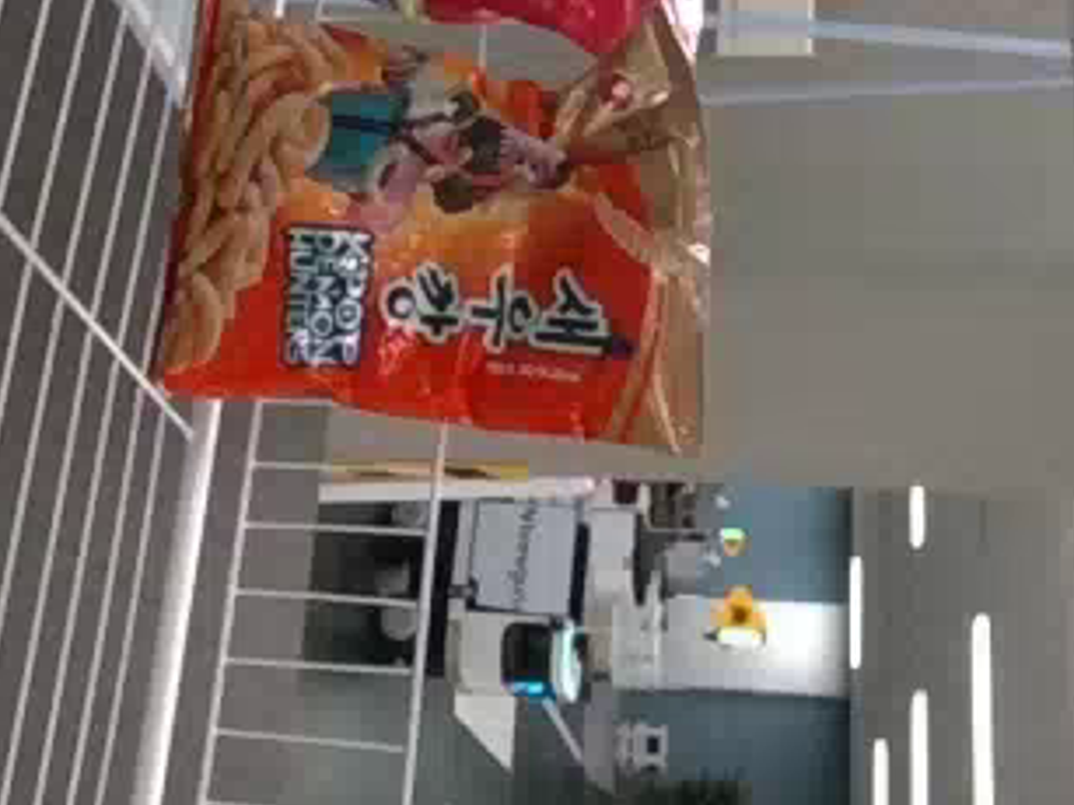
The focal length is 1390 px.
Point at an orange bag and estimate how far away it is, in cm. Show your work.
Location: (421, 236)
Edges: (182, 172), (707, 237)
Size in the image = sqrt((707 - 182)^2 + (237 - 172)^2) = 529 px
Actual size: about 19.3 cm
Distance = focal length * actual size / size in the image = 1390 * 19.3 / 529 = 50.7 cm
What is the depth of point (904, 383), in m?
1.870
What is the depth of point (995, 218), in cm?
158.8
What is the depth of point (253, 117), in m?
0.505
